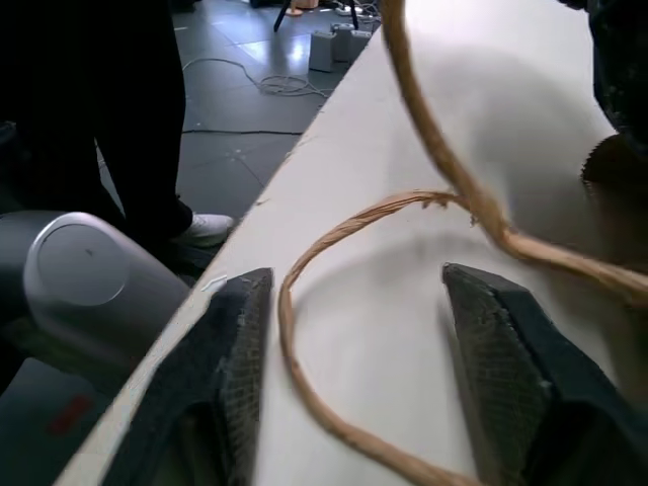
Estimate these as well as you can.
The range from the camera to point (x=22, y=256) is 23 cm.
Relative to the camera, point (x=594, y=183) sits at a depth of 16 cm.
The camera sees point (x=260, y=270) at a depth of 11 cm.
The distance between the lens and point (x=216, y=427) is 6 cm.
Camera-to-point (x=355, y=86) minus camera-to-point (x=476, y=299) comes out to 14 cm.
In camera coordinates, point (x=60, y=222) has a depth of 26 cm.
